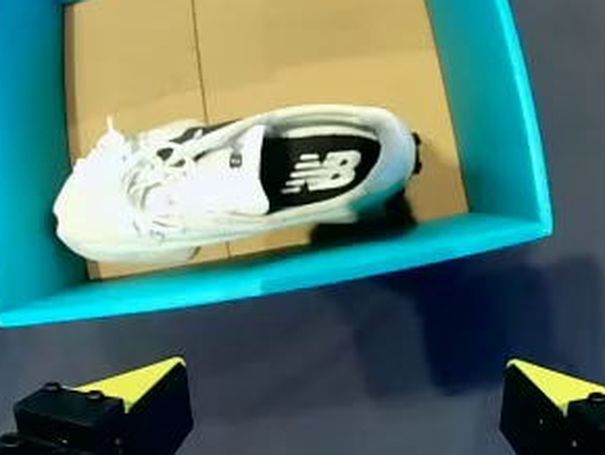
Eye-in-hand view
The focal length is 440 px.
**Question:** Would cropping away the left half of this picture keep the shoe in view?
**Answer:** no

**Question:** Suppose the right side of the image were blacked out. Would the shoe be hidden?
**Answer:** no

